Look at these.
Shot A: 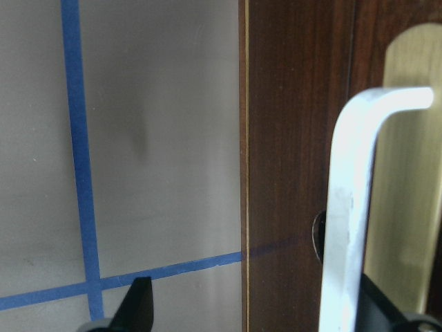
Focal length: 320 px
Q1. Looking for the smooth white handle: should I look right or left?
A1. right

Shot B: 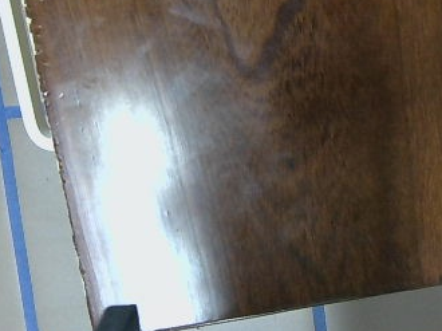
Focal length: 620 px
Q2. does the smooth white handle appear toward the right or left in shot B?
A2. left

